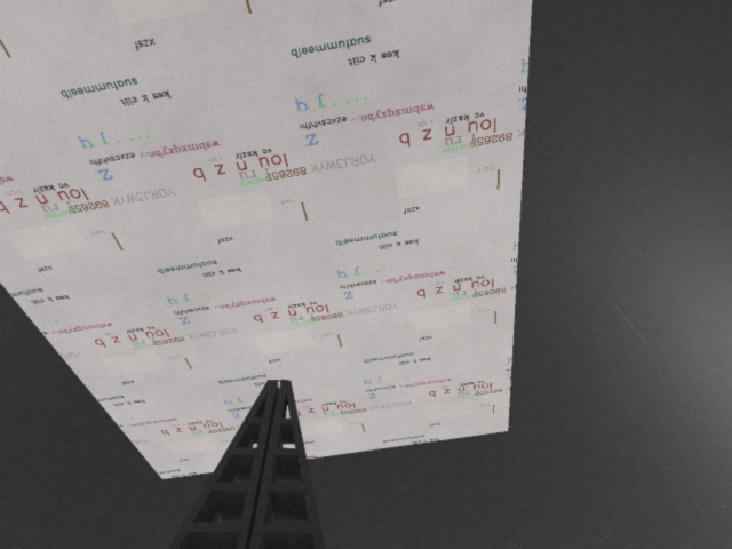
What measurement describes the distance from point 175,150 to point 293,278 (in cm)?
6.9

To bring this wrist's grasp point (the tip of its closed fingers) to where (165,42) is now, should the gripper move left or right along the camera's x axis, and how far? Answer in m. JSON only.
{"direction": "left", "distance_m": 0.036}

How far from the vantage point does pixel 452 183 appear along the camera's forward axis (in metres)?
0.190

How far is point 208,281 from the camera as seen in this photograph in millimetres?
213

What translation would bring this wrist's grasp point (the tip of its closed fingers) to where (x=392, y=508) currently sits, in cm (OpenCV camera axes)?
(4.3, 13.2, 21.2)

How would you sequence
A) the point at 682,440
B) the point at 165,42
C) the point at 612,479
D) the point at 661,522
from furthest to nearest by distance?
1. the point at 661,522
2. the point at 612,479
3. the point at 682,440
4. the point at 165,42

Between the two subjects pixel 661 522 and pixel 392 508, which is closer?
pixel 392 508

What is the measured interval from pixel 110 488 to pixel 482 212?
0.921 ft

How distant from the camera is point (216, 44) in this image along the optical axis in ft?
0.504

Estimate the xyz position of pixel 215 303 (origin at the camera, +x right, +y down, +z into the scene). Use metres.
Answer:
(-0.065, 0.013, 0.221)

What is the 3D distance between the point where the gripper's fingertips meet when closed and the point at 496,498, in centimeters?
27.1

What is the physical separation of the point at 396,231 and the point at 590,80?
85mm

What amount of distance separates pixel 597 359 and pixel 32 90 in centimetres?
26.6

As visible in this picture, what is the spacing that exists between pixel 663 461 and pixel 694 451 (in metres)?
0.020

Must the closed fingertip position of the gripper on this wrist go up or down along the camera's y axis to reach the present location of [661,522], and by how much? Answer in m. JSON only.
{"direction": "down", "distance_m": 0.162}

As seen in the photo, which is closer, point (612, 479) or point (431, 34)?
point (431, 34)

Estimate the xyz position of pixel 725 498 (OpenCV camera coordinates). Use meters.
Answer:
(0.266, 0.165, 0.377)

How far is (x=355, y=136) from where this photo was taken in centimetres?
17.5

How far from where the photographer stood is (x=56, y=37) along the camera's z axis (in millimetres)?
150

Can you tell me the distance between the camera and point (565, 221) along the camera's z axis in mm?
204

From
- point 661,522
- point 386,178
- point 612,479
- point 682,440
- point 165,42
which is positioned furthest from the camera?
point 661,522

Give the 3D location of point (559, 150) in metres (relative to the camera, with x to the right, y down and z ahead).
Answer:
(0.070, -0.045, 0.184)

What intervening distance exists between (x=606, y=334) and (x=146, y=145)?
22.0 cm

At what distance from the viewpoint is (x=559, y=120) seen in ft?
0.579

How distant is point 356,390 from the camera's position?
26.6 cm

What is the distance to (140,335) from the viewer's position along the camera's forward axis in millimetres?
230
